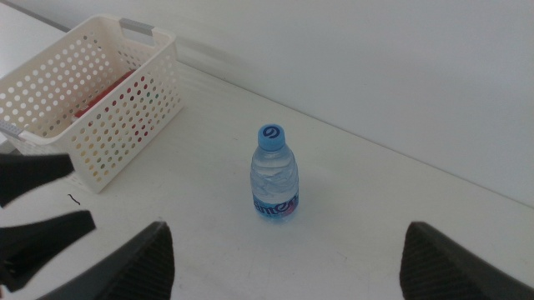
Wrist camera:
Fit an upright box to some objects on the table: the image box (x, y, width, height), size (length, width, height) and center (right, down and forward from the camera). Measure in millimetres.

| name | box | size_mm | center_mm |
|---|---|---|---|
| clear plastic water bottle | [250, 124, 49, 95] | [58, 43, 174] | [10, 46, 491] |

